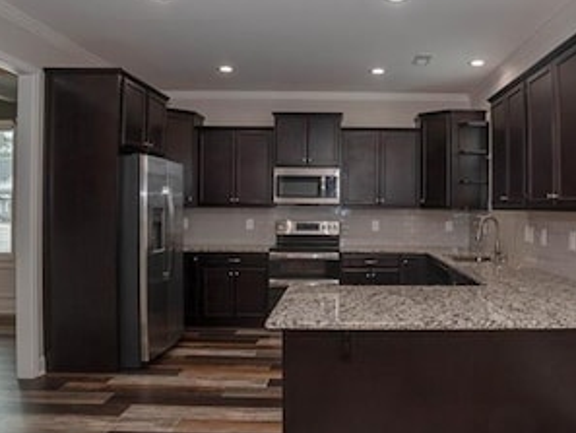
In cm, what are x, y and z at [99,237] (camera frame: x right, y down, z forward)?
(-147, 17, 450)

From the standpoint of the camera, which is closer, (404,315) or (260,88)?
(404,315)

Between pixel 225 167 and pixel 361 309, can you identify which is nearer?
pixel 361 309

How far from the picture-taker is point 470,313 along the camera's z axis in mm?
2242

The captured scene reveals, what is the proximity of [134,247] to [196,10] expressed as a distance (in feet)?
6.32

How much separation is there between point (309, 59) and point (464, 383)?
3342 mm

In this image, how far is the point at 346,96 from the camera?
6.35 meters

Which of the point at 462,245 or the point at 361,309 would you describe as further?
the point at 462,245

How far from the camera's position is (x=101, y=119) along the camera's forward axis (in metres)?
4.49

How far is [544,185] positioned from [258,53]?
2843 millimetres

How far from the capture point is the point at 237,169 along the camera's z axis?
632 centimetres

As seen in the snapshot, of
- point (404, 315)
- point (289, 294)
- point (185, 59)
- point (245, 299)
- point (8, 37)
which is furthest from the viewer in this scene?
point (245, 299)

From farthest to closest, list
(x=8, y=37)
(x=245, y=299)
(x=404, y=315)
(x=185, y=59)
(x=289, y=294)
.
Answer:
1. (x=245, y=299)
2. (x=185, y=59)
3. (x=8, y=37)
4. (x=289, y=294)
5. (x=404, y=315)

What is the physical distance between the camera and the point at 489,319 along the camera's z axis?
7.02ft

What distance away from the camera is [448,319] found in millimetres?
2160

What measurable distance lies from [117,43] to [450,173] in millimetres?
3426

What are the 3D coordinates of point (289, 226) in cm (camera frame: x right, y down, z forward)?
(6, 11, 642)

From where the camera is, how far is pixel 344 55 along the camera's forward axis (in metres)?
4.72

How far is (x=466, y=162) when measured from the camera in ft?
18.1

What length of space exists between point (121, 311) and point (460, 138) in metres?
3.70

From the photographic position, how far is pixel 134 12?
3901 mm

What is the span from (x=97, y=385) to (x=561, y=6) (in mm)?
4280

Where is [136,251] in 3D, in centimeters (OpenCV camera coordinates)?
(-119, 28, 453)
